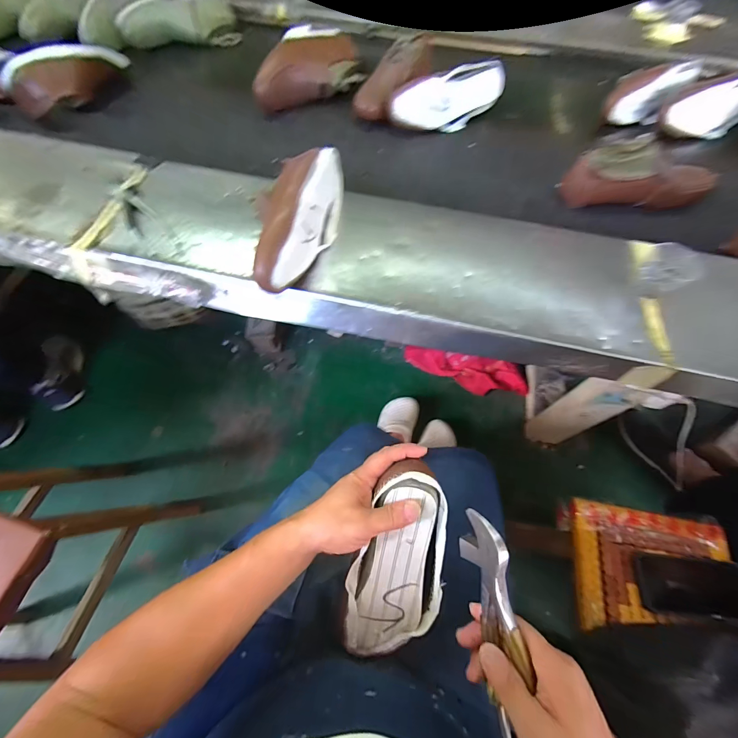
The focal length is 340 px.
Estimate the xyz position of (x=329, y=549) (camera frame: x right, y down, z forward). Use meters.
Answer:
(-0.038, 0.171, 0.320)

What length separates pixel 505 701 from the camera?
0.255 metres

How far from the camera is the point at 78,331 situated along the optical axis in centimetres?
119.9

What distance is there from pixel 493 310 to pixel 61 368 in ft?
4.314

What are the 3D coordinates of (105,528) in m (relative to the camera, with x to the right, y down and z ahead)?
(-0.532, 0.323, 0.681)

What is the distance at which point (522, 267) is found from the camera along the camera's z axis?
0.494 metres

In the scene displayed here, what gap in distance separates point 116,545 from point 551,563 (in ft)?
3.547

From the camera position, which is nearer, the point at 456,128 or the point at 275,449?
the point at 456,128

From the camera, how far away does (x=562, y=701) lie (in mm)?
247

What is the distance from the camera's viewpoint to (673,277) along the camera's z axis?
440mm

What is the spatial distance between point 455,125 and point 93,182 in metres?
0.707

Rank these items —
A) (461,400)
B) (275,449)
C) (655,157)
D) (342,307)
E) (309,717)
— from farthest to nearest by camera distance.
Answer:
1. (461,400)
2. (275,449)
3. (655,157)
4. (342,307)
5. (309,717)

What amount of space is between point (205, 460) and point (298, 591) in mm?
760

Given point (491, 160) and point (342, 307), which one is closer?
point (342, 307)

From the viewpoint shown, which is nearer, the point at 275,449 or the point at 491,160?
the point at 491,160

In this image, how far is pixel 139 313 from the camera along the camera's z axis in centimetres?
116.4

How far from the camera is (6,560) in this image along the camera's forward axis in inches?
18.86

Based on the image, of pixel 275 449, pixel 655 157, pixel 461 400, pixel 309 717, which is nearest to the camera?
pixel 309 717

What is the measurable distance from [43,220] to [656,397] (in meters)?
1.168

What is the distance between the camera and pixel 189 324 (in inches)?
48.36

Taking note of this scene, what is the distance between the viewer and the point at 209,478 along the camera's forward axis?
3.315 ft

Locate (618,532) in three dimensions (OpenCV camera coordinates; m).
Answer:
(0.413, 0.270, 0.558)

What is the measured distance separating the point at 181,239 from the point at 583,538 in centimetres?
80.8
